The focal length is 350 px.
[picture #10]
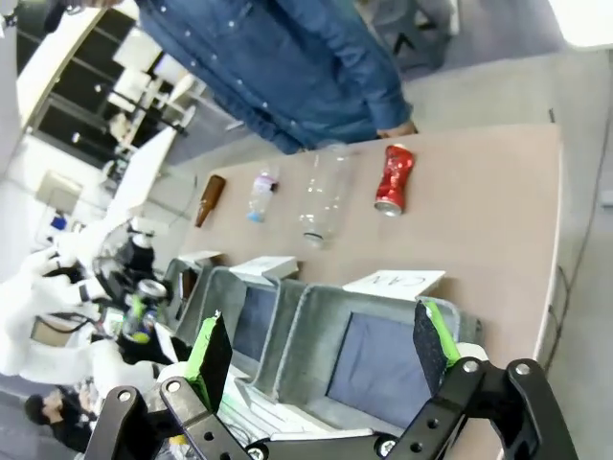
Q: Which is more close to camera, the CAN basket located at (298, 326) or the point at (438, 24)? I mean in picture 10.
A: CAN basket located at (298, 326)
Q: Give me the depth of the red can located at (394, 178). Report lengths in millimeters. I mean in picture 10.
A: 615
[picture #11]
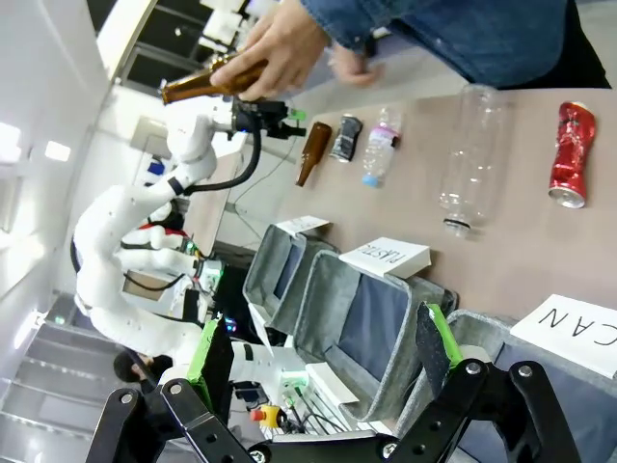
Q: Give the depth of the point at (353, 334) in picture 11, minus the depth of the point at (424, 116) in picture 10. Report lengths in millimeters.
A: -1080
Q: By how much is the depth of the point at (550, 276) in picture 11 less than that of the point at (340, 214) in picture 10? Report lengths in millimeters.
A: 367
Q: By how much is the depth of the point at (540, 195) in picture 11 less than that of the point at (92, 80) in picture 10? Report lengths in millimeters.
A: 4003
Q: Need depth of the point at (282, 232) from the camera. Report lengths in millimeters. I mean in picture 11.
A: 910
